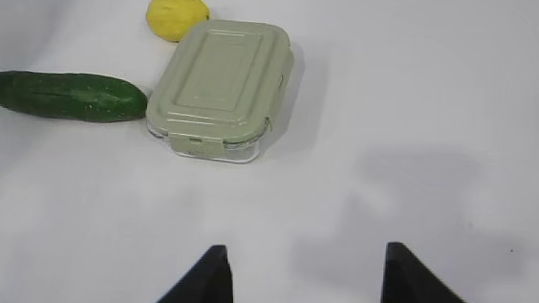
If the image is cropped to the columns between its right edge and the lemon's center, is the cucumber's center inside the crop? no
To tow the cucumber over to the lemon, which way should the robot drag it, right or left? right
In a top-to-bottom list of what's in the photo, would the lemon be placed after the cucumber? no
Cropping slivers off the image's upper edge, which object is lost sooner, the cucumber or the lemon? the lemon
